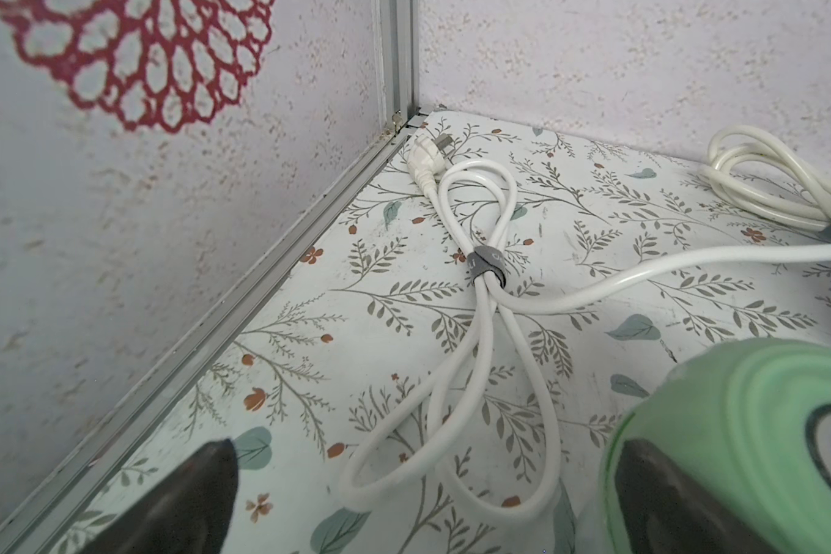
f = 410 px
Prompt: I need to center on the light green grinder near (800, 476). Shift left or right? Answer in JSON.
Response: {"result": "right"}

